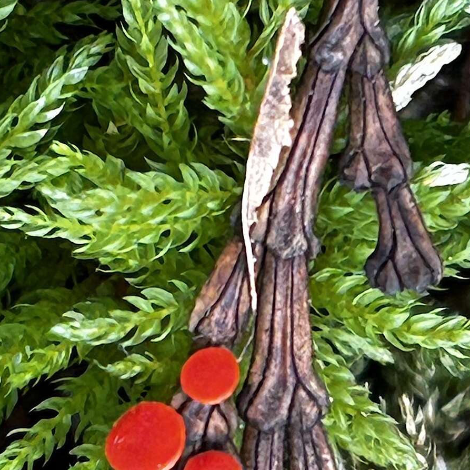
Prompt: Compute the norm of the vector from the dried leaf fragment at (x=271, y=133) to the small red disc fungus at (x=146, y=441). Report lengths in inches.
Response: roughly 0.5 inches

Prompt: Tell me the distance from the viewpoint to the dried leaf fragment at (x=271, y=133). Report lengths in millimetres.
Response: roughly 43 millimetres

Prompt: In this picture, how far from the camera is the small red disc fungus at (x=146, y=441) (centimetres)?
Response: roughly 4.2 centimetres

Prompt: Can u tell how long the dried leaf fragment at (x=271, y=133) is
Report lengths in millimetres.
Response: roughly 11 millimetres

